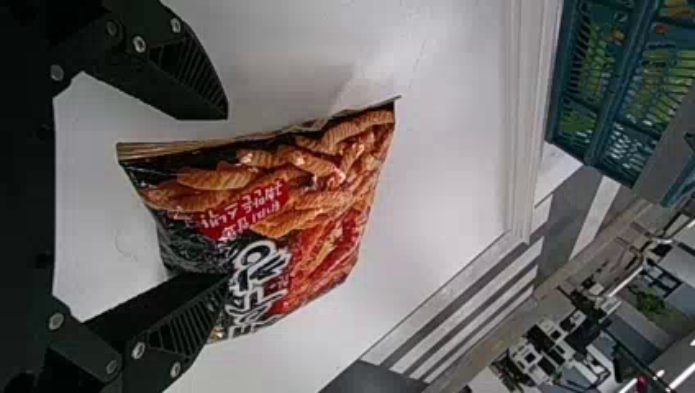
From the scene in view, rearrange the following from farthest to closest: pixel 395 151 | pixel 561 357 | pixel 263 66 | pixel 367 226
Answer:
pixel 561 357 → pixel 367 226 → pixel 395 151 → pixel 263 66

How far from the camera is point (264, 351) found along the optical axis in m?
0.428

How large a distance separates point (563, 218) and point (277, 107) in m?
4.384

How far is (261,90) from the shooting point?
0.745 ft

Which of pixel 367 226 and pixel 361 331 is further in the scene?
pixel 361 331

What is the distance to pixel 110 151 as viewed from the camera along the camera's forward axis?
19.7cm

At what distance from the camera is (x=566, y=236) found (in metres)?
4.623

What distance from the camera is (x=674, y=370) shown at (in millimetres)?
8897

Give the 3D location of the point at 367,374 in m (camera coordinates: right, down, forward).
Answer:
(0.143, 1.735, 3.425)

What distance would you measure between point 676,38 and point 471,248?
394 mm

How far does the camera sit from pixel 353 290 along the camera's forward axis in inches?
18.06

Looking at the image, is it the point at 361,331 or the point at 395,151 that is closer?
the point at 395,151

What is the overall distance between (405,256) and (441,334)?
4.093 metres

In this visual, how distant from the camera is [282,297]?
265 mm

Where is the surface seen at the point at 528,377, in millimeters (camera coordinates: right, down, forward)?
(4271, 4454, 8596)

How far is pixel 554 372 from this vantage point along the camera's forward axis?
27.137 feet

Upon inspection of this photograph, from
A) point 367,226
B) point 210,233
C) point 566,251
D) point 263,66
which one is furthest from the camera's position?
point 566,251

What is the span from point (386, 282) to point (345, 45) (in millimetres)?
346

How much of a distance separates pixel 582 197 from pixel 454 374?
394.5 centimetres

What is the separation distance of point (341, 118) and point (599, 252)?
727.7 centimetres

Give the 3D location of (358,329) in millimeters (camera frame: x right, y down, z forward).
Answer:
(8, 209, 548)

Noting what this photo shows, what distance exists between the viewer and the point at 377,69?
0.881 ft

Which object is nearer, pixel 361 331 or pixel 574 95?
pixel 574 95
